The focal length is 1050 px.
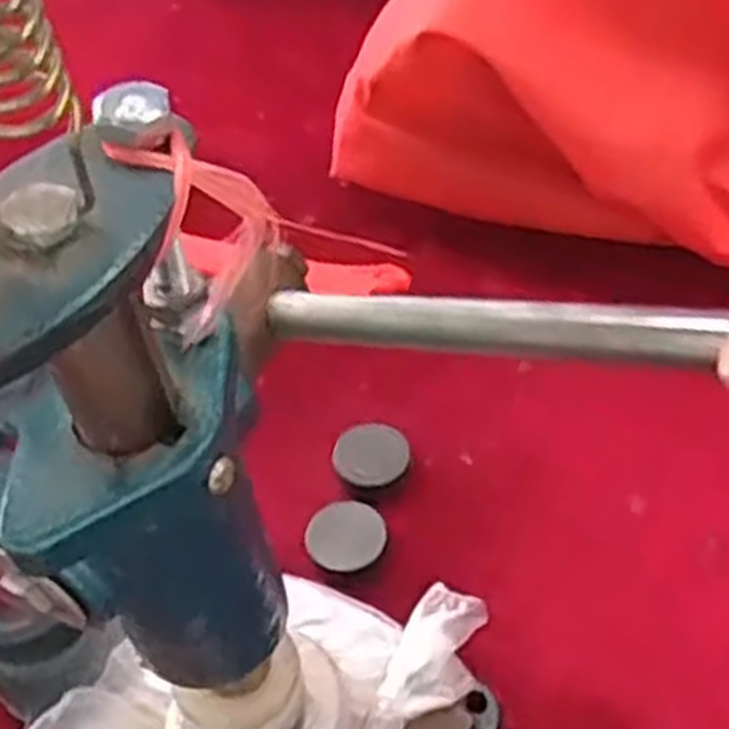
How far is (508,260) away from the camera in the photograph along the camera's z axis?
20.92 inches

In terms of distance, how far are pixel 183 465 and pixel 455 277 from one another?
32.9 centimetres

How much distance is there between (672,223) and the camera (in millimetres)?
492

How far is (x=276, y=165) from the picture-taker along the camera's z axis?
1.993 feet

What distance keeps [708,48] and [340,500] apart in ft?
0.87

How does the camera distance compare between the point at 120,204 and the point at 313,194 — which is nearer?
the point at 120,204

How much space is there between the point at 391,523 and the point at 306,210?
0.677 feet

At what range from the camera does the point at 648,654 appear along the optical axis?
38.5cm

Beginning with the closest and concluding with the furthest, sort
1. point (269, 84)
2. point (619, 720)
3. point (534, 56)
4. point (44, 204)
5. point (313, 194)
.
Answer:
1. point (44, 204)
2. point (619, 720)
3. point (534, 56)
4. point (313, 194)
5. point (269, 84)

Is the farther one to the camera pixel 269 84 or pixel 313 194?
pixel 269 84

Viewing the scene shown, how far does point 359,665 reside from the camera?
1.209 feet

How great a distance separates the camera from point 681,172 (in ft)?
1.60

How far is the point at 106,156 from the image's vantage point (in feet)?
0.65

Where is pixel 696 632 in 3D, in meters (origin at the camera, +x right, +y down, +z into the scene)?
(0.121, 0.098, 0.382)

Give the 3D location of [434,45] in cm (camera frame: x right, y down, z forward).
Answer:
(3.3, -14.8, 49.0)

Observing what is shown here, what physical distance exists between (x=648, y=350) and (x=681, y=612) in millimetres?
191

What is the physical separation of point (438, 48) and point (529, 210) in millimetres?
95

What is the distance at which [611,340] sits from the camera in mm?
237

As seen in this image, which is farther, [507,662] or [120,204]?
[507,662]

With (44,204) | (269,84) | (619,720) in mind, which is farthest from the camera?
(269,84)

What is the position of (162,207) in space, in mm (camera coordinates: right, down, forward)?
(-36, -28, 190)

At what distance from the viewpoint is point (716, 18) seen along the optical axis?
477mm

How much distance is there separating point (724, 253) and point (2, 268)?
38.8 centimetres
